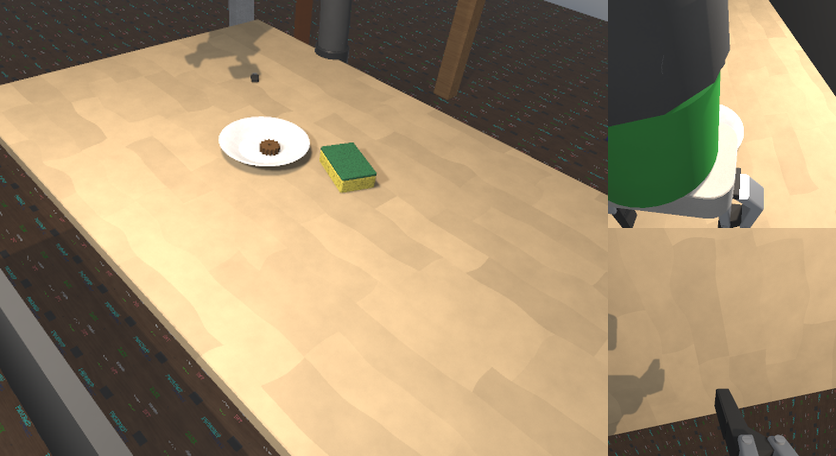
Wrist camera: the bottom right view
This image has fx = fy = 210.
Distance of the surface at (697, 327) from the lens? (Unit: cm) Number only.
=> 35.4
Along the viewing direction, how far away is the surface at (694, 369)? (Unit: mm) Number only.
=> 389
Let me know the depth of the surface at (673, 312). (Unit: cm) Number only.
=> 33.3
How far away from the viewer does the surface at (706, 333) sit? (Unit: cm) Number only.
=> 36.2
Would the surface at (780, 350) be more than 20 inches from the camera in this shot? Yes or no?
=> no
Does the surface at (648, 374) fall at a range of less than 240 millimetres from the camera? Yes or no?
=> no
